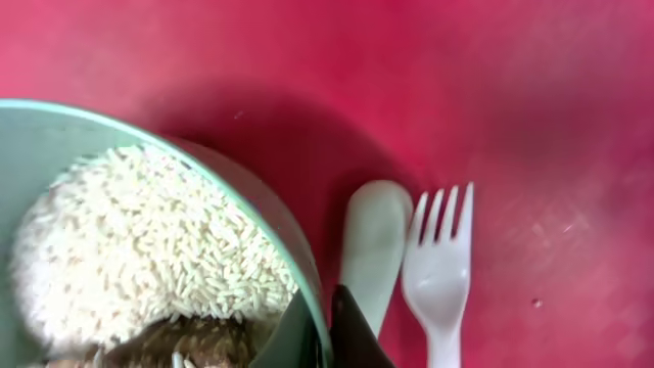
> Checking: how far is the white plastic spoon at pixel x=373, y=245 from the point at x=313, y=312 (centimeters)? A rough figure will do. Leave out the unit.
4
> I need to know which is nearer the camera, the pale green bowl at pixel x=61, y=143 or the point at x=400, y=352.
pale green bowl at pixel x=61, y=143
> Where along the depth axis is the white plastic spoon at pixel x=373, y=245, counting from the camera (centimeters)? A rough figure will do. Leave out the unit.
11
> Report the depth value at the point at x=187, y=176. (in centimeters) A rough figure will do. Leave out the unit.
10
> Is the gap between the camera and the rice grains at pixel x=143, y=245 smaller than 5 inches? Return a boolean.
True
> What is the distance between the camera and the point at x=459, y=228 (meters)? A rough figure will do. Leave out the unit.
0.12
